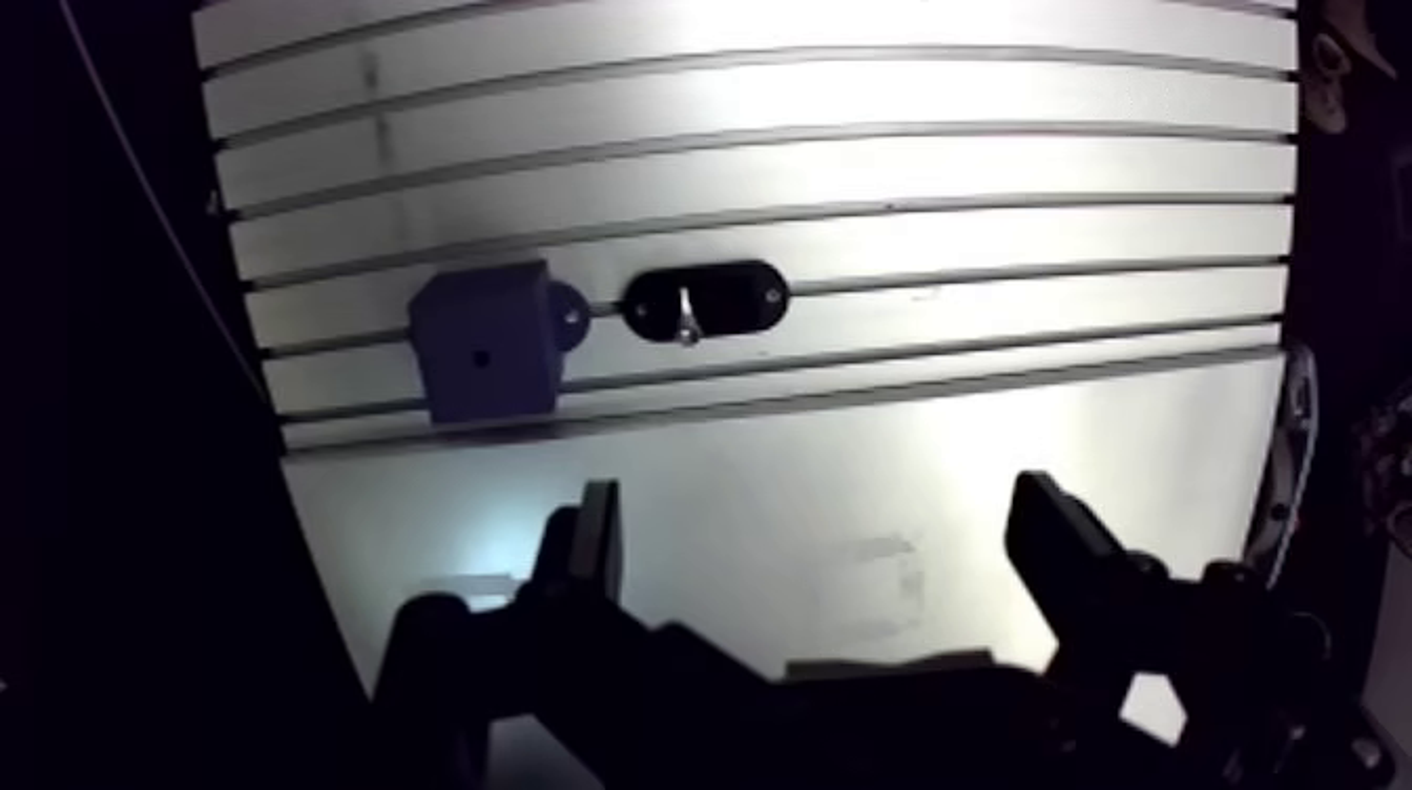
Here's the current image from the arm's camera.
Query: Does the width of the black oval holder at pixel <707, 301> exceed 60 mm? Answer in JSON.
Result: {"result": false}
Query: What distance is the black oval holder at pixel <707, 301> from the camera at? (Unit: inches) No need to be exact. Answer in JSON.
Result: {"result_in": 20}
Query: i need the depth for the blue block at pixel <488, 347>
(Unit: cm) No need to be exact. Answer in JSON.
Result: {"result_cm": 45}
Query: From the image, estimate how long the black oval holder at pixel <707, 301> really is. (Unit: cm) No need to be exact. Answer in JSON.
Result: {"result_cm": 11}
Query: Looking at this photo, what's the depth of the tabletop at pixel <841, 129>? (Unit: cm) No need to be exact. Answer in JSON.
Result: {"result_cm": 48}
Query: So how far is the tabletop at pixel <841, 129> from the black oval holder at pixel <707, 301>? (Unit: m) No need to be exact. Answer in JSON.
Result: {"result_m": 0.14}
